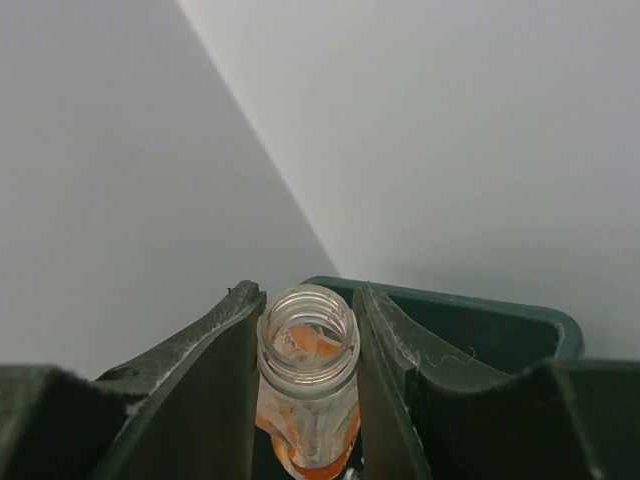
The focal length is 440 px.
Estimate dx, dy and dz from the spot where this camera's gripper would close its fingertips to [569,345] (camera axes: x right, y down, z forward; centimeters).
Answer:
(14.6, 4.2, 9.7)

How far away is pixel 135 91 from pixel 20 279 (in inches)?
7.96

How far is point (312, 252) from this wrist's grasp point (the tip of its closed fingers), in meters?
0.424

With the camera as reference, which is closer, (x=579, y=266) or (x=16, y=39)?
(x=579, y=266)

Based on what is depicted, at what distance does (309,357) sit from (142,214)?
35.8 cm

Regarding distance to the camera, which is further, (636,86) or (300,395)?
(636,86)

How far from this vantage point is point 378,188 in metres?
0.407

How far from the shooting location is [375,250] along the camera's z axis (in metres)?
0.483

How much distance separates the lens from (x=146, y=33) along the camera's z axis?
16.62 inches

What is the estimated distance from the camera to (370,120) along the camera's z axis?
0.360 metres

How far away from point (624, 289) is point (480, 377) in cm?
27.1

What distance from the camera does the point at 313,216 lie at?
542 mm

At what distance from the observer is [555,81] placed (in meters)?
0.233

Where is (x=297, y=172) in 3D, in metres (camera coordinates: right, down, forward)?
(-0.026, -0.078, 0.502)

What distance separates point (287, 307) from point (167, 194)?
358 mm

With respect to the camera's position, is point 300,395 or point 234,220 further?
point 234,220

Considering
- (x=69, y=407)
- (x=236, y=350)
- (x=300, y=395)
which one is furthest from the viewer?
(x=300, y=395)

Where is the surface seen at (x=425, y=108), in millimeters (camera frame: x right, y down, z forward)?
(76, -94, 311)

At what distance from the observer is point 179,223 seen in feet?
1.499

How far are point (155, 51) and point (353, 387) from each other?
420mm

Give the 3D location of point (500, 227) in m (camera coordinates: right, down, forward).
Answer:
(0.136, -0.009, 0.326)

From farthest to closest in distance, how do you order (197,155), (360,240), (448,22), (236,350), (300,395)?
1. (360,240)
2. (197,155)
3. (448,22)
4. (300,395)
5. (236,350)

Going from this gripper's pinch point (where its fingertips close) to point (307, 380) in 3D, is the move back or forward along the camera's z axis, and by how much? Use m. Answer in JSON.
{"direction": "back", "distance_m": 0.033}

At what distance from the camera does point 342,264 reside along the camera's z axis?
57.0cm

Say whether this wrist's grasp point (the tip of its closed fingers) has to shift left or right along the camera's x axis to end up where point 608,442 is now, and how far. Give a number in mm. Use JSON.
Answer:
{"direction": "right", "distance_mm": 24}

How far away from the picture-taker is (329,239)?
0.549 meters

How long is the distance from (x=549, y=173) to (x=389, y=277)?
25.2 cm
